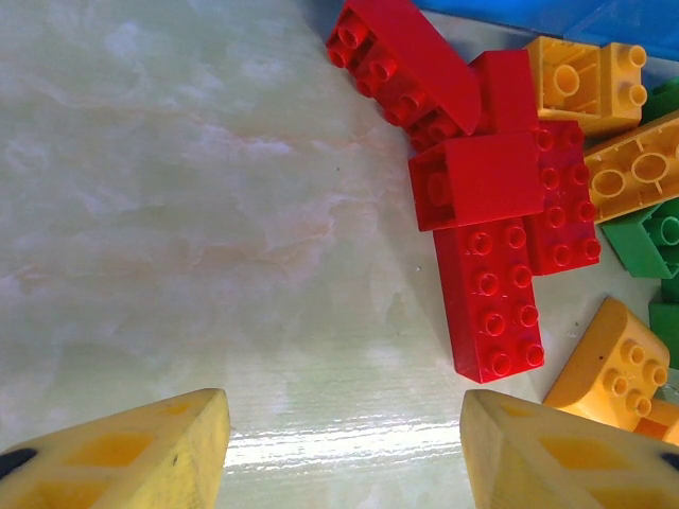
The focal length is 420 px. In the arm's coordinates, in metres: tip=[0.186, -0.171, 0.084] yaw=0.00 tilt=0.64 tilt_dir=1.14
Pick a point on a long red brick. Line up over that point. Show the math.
Long red brick: at (488, 303)
Going straight down, the gripper lands at: (290, 340)
Offset right in the image ≈ 0.075 m
Offset up in the image ≈ 0.016 m
Image right, in the arm's axes = (cos(yaw), sin(yaw)) = (cos(0.00), sin(0.00)) = (1.000, 0.000)
Image up, in the arm's axes = (-sin(yaw), cos(yaw)) = (0.000, 1.000)
Move = offset right * image right + offset up * image up = 0.075 * (1.000, 0.000) + 0.016 * (0.000, 1.000) = (0.075, 0.016) m
New position = tip + move = (0.186, -0.171) + (0.075, 0.016) = (0.261, -0.155) m
Distance to move = sqrt(0.075^2 + 0.016^2) = 0.077 m
Already lined up (within 0.02 m)? 0.077 >= 0.02, so no
